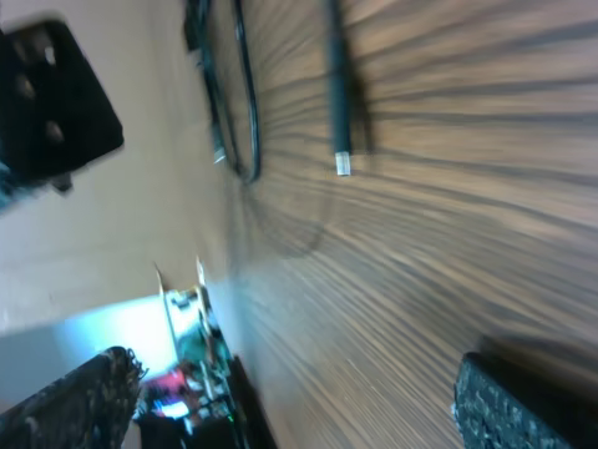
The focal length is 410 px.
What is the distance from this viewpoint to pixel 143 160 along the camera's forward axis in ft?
3.100

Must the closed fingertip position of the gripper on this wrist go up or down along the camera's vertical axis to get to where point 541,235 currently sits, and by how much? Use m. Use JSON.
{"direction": "up", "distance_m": 0.032}

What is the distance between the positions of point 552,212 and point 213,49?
302mm

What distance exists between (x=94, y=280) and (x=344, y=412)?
3.110ft

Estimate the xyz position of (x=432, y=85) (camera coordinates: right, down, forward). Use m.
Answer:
(0.031, -0.032, 0.092)

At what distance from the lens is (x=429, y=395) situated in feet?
0.392

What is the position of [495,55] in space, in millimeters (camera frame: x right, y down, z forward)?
(37, -31, 74)

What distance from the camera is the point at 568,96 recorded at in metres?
0.063

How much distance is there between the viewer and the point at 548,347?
0.250 ft

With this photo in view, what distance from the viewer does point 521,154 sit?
0.074 m

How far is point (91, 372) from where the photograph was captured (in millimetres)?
77

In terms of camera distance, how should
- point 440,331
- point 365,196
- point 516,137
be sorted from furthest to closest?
point 365,196, point 440,331, point 516,137

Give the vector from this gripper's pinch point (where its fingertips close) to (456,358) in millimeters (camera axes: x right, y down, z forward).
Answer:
(41, 0, 9)

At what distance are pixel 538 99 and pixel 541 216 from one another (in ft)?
0.067

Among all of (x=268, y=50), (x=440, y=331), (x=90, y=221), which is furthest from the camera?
(x=90, y=221)

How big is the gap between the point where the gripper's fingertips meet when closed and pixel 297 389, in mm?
198

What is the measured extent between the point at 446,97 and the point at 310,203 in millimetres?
98

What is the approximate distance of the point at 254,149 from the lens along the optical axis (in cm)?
25.1

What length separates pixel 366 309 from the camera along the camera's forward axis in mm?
148

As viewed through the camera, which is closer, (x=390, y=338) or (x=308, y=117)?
(x=390, y=338)

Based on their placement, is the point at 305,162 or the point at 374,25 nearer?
the point at 374,25

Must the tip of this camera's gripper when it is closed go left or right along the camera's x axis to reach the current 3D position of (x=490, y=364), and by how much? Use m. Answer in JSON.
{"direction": "right", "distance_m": 0.041}

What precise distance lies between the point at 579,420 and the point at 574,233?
0.030 m

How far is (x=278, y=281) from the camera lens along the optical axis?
0.874ft

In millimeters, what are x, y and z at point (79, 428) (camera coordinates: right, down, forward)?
(-39, 36, 71)

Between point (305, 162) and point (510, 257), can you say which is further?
point (305, 162)

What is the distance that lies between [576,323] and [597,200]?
0.023m
